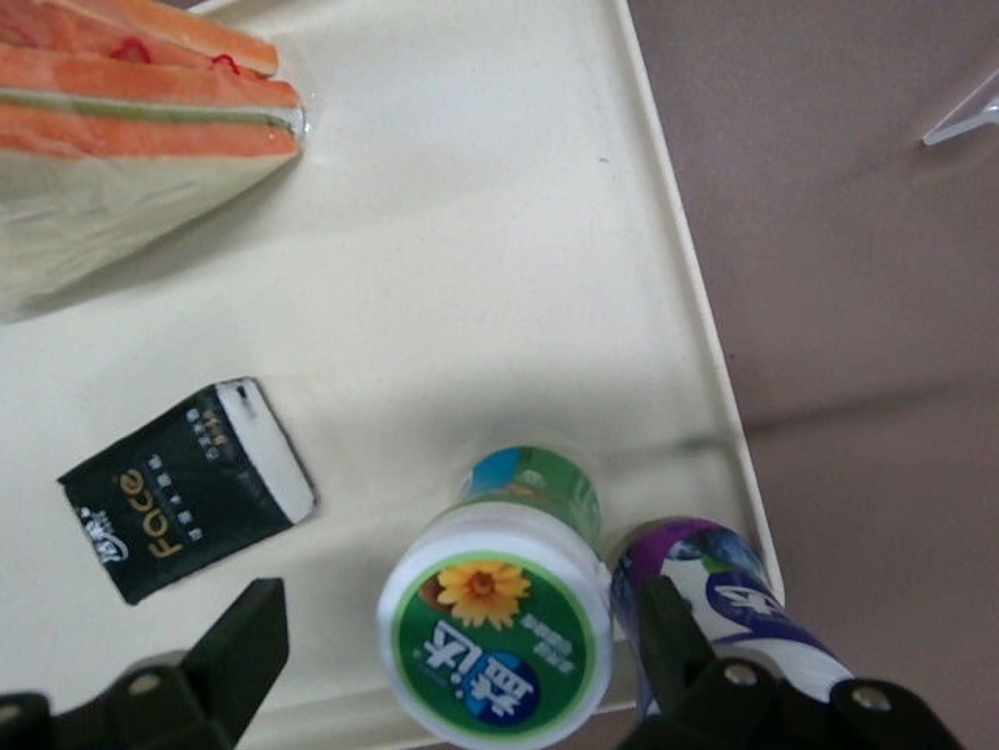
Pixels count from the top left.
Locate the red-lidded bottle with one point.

I don't see any red-lidded bottle in this image.

